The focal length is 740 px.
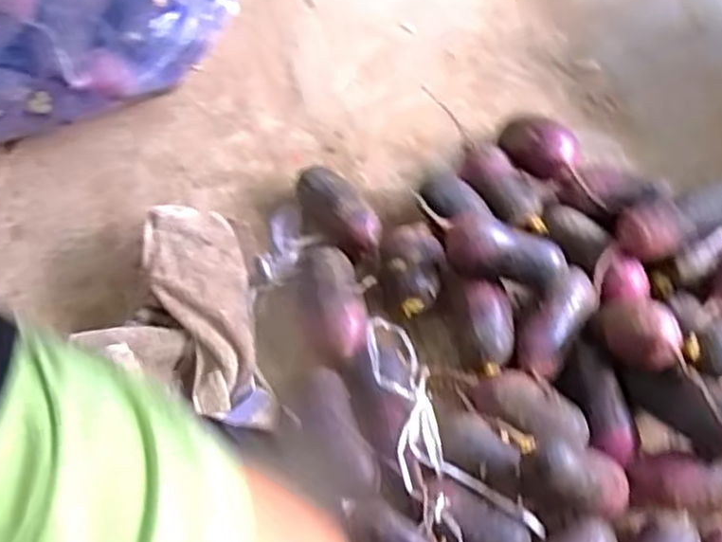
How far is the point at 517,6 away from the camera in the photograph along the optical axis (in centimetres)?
104.0

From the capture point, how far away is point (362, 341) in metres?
0.754

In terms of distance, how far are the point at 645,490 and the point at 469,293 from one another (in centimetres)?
25.0

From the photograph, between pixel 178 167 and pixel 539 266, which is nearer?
pixel 539 266

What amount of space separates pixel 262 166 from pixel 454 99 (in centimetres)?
27.0

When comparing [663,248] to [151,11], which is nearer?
[663,248]

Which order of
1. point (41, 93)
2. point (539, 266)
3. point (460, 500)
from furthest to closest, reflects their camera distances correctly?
point (41, 93) > point (539, 266) > point (460, 500)

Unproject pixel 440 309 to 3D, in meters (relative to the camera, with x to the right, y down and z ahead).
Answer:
(0.084, 0.041, 0.792)

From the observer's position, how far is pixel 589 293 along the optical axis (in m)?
0.767

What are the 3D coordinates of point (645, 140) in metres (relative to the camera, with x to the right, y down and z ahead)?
(0.358, -0.163, 0.954)

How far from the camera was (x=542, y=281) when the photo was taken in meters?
0.745

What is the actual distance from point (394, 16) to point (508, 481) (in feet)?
2.287

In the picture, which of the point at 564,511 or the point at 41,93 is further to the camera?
the point at 41,93

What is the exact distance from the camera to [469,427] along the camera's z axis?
69.8 cm

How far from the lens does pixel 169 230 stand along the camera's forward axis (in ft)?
2.566

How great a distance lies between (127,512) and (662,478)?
0.635 metres

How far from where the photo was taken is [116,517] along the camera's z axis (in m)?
0.158

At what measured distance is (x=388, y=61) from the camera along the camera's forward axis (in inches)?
40.78

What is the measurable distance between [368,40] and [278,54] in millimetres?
131

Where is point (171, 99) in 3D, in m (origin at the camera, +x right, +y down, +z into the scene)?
(-0.247, -0.224, 0.979)

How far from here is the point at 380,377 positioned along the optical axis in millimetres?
701

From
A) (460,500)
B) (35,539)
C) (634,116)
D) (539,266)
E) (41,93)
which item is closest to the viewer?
(35,539)

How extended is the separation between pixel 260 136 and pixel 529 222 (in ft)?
1.187
